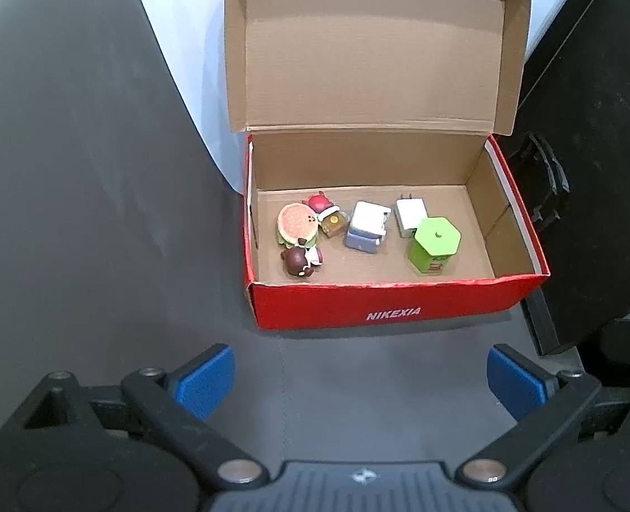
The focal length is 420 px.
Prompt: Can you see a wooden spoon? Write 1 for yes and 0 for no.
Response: 0

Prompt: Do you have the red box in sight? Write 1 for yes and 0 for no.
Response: 1

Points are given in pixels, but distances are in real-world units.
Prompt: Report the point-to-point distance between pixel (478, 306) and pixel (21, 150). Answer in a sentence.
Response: My estimate is 45.7 centimeters.

